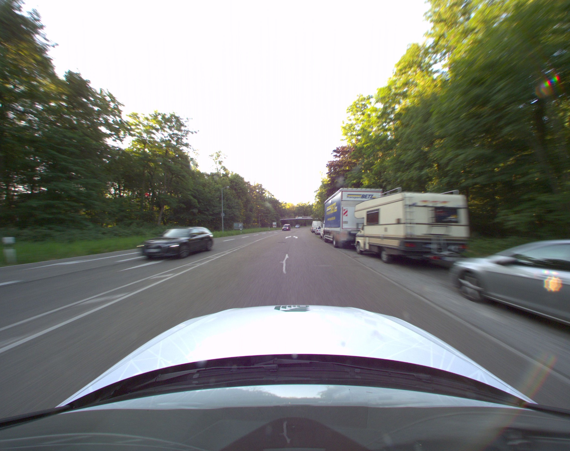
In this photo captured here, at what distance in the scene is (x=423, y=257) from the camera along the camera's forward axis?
24.4 ft

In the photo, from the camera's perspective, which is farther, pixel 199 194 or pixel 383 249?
pixel 199 194

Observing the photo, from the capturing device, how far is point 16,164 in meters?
16.7

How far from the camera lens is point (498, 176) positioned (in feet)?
28.8

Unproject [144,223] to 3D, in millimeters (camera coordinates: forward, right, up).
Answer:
(30932, -21014, 108)

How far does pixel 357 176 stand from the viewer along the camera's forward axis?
23.6 metres

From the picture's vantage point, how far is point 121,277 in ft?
20.6

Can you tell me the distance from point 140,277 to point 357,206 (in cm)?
1008

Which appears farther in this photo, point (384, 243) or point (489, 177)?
point (489, 177)

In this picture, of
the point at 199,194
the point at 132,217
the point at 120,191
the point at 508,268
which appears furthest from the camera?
the point at 120,191

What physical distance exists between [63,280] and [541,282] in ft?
34.4

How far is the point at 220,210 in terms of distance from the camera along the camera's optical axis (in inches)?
1533

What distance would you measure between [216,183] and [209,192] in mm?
8413

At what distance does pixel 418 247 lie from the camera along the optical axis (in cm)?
728

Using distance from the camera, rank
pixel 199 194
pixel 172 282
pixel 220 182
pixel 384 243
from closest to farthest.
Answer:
pixel 172 282, pixel 384 243, pixel 199 194, pixel 220 182

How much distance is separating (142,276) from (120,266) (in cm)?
236

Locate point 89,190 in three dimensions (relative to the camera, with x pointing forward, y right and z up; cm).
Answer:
(1973, -1846, 307)

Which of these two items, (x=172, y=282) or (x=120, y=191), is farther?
(x=120, y=191)

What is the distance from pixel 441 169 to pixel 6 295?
59.6 ft

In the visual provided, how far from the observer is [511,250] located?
12.8ft

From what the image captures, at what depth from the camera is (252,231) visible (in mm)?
43449

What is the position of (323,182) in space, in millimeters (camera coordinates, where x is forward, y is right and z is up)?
(47307, 7642, 9081)

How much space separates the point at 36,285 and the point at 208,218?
1207 inches
